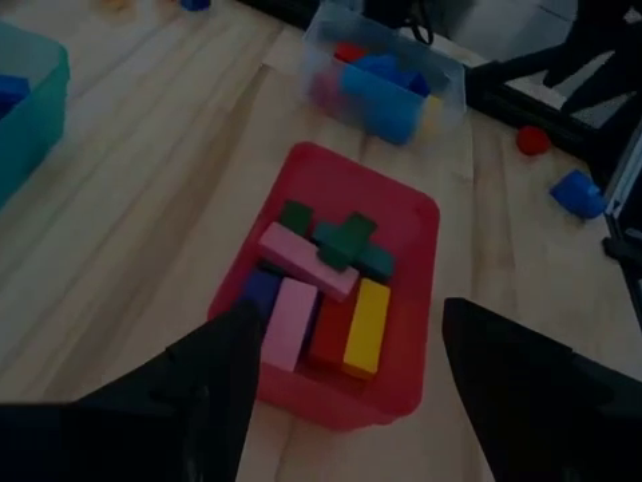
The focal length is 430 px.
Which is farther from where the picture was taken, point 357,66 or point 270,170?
point 357,66

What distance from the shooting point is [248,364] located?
0.089 meters

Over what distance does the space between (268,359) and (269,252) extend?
78 mm

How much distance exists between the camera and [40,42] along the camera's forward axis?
1.010 ft

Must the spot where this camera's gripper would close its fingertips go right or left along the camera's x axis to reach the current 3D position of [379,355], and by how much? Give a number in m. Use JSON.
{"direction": "right", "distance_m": 0.031}

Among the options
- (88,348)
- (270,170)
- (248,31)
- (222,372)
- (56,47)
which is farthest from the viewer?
(248,31)

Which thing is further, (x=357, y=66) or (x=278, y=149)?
(x=357, y=66)

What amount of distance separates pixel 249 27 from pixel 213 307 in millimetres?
432

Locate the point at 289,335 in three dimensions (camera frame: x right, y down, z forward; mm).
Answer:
(-20, 60, 277)

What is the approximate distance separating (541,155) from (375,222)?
1.178 feet

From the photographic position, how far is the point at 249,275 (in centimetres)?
30.5

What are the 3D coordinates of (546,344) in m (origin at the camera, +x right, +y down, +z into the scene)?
(0.041, 0.019, 0.079)

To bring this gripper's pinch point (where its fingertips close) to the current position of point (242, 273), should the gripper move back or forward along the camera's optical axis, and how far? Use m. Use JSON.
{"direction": "forward", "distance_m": 0.189}

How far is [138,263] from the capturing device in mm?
304

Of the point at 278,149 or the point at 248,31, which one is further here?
the point at 248,31

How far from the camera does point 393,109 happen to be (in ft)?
1.506

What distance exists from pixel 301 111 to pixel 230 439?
0.430m

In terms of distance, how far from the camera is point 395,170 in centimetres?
46.6

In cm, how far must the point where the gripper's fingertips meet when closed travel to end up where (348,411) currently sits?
15.1

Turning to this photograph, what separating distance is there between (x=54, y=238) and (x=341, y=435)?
234 mm

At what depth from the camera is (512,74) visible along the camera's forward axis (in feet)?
1.875

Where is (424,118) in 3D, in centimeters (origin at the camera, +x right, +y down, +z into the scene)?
(12.0, -14.2, 50.5)

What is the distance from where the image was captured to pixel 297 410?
0.268 meters

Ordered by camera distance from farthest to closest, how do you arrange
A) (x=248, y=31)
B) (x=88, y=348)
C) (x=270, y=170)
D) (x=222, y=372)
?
1. (x=248, y=31)
2. (x=270, y=170)
3. (x=88, y=348)
4. (x=222, y=372)

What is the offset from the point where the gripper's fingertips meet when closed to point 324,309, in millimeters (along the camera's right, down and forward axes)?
(-7, 29, 201)

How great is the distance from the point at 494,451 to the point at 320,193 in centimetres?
29.5

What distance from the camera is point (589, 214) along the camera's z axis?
0.529 meters
